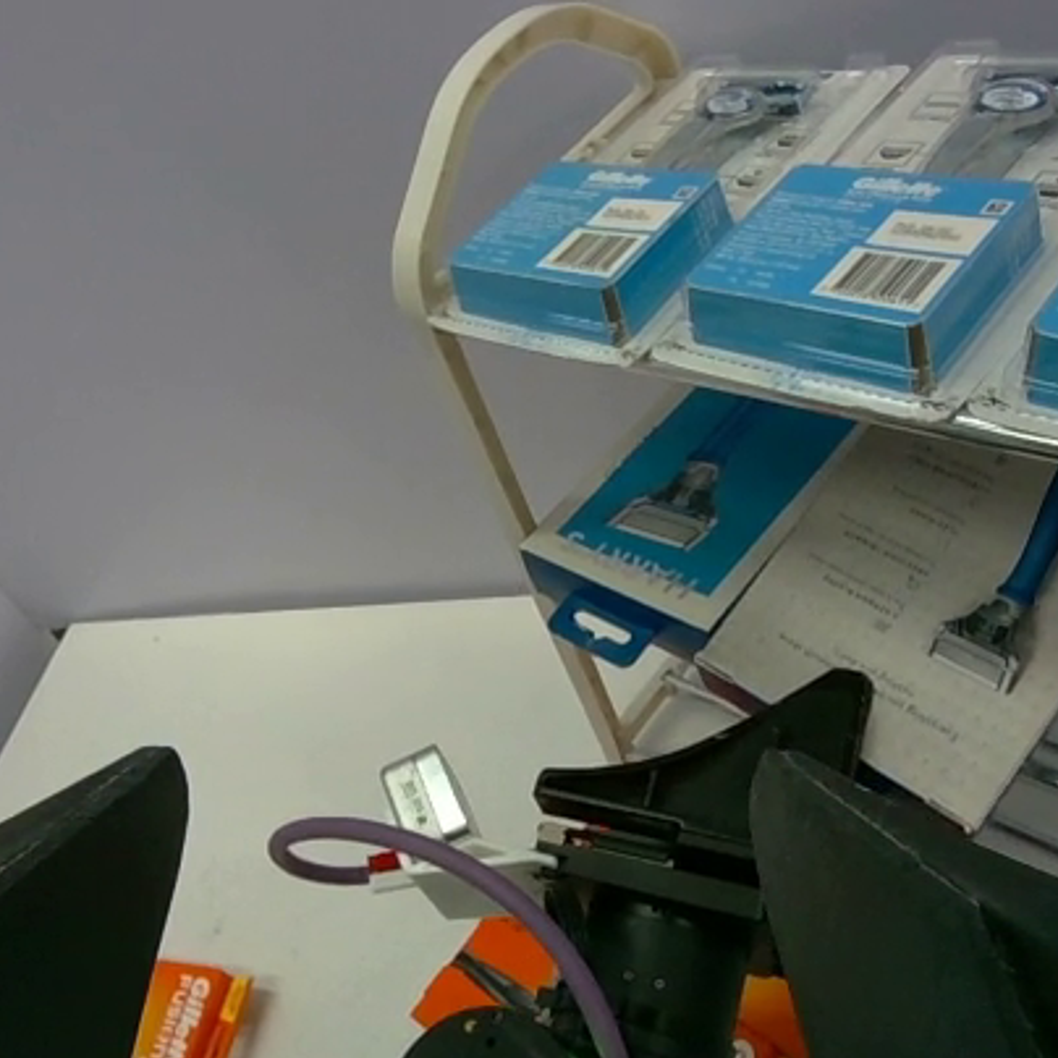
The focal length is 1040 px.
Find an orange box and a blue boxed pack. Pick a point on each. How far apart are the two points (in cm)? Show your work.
Orange box: at (197, 1001), depth ≈ 63.4 cm
Blue boxed pack: at (860, 273), depth ≈ 29.8 cm
Gap in the image plane ≈ 43.7 cm
Depth gap = 63.4 − 29.8 = 33.6 cm
Straight-line distance = √(gap in the image plane² + depth gap²) = √(43.7² + 33.6²) = 55.1 cm
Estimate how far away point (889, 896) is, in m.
0.10
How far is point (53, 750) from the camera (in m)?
0.87
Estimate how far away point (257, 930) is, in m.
0.68
